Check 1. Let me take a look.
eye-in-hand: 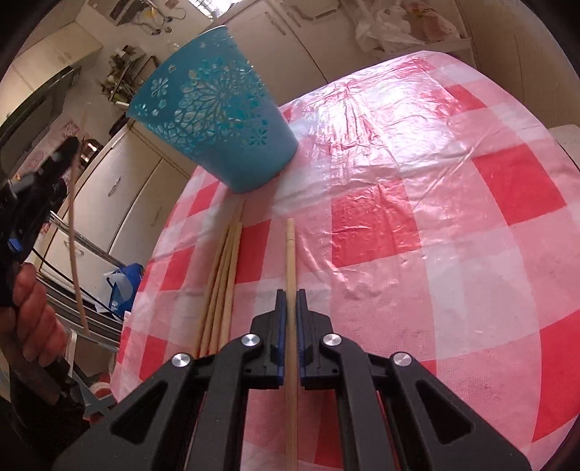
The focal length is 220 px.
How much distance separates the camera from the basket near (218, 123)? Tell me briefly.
Estimated at 164 mm.
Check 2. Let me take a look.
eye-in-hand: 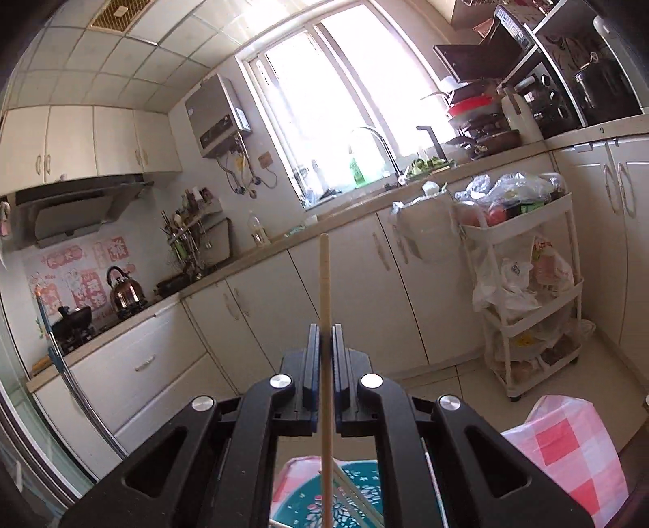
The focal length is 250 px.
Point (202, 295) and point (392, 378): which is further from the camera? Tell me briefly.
The more distant is point (202, 295).
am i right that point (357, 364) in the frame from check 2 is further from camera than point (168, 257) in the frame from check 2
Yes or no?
No.
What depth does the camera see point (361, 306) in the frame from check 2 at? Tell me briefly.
I'd say 949 mm.
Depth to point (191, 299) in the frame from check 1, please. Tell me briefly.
193 mm from the camera.
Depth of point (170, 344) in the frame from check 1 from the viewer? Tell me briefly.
Roughly 177 mm from the viewpoint.
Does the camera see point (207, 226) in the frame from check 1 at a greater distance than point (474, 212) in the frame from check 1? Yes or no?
Yes.
